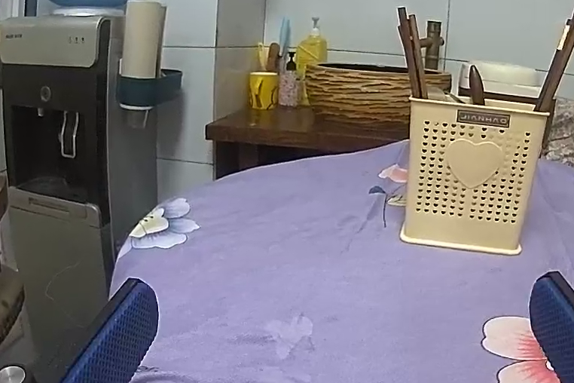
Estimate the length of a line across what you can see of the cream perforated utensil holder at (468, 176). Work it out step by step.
Physical span: about 12.9 cm
Opposite edges: (408, 170), (532, 180)
Apparent span = sqrt((532 - 408)^2 + (180 - 170)^2) = 124 px
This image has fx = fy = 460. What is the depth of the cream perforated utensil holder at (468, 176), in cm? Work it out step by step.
Depth = focal length * physical span / apparent span = 460 * 12.9 / 124 = 47.9 cm
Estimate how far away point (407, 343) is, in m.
0.312
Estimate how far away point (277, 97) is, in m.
1.357
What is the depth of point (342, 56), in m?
1.456
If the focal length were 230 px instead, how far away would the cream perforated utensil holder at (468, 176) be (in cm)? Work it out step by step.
Depth = focal length * physical span / apparent span = 230 * 12.9 / 124 = 23.9 cm
